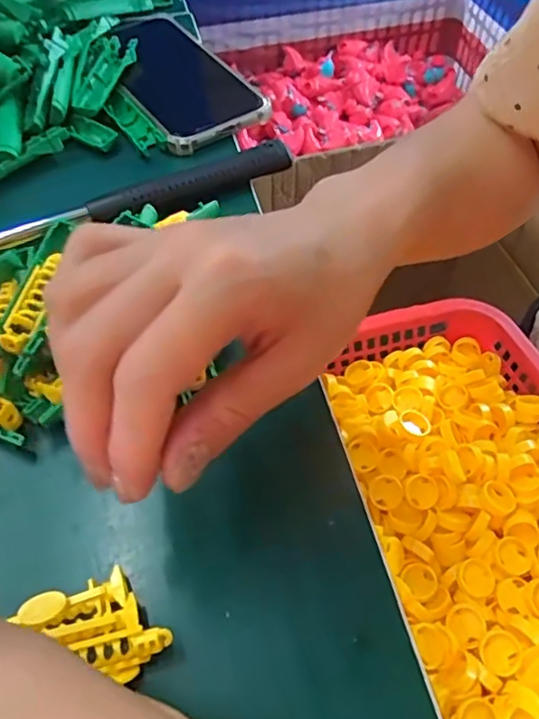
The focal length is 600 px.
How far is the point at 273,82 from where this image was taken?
49.69 inches

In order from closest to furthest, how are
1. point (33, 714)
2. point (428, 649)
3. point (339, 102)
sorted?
point (33, 714) < point (428, 649) < point (339, 102)

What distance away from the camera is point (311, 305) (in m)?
0.193

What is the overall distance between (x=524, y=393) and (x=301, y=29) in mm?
1142

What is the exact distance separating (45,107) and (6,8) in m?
0.067

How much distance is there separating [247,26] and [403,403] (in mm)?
1100

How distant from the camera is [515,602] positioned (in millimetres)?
312

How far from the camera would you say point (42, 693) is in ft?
0.500

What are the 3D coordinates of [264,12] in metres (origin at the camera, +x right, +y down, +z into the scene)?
(-0.010, -0.711, 1.186)

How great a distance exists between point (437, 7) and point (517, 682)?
1412 millimetres

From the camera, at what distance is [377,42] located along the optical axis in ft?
4.252

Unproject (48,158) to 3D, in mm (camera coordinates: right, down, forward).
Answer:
(-138, -126, 377)

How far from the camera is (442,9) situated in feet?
4.280

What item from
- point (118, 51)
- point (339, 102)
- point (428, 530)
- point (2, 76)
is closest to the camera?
point (428, 530)

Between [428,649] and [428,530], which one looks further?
[428,530]

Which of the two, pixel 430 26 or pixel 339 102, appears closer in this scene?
pixel 339 102

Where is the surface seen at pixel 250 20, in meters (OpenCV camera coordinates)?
(-0.037, -0.694, 1.187)

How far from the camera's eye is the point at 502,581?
31.8 centimetres

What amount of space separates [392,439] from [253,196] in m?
0.174

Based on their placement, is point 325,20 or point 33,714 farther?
point 325,20

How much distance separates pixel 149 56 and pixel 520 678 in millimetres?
453

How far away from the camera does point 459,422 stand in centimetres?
36.5

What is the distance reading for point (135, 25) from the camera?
1.494ft
